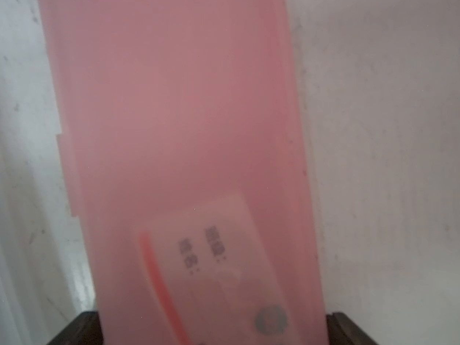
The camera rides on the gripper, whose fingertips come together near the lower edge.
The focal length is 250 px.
**Question:** how far do the fingers have to go forward to get to the outermost pink pencil case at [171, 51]
(Unit: cm) A rough figure will do. Tell me briefly.
**Answer:** Roughly 4 centimeters.

**Question:** For alignment with the outermost pink pencil case, would you move the gripper left or right? Tell me briefly.
**Answer:** Left, as far as I can tell.

